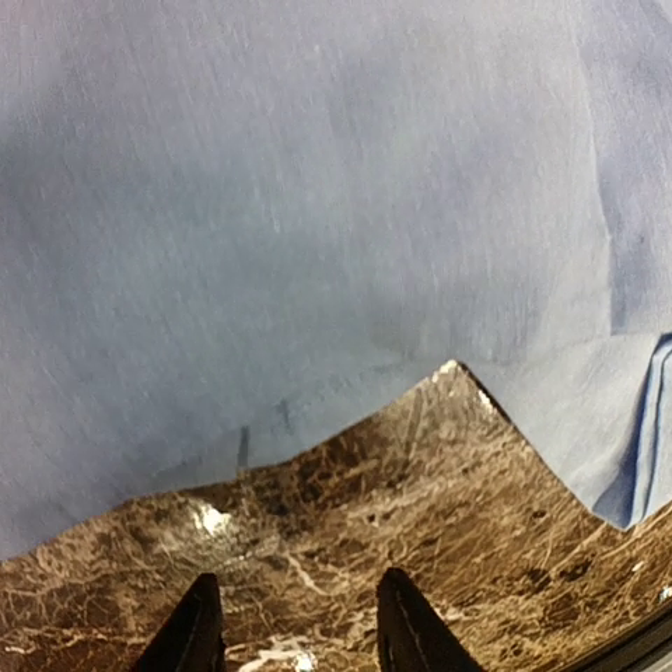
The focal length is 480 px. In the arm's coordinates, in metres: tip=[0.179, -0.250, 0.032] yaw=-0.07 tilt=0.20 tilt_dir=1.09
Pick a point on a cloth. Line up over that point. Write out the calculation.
Cloth: at (263, 143)
Going straight down, the gripper lands at: (294, 537)
Error right in the image ≈ -0.004 m
Error up in the image ≈ 0.090 m
Image right, in the arm's axes = (cos(yaw), sin(yaw)) = (cos(-0.07), sin(-0.07)) = (0.998, -0.070)
Image up, in the arm's axes = (-sin(yaw), cos(yaw)) = (0.070, 0.998)
Move = error right * image right + error up * image up = -0.004 * (0.998, -0.070) + 0.090 * (0.070, 0.998) = (0.002, 0.090) m
New position = tip + move = (0.179, -0.250) + (0.002, 0.090) = (0.181, -0.160) m
Distance to move = sqrt(0.002^2 + 0.090^2) = 0.090 m
Lined up already (within 0.02 m)? 0.090 >= 0.02, so no
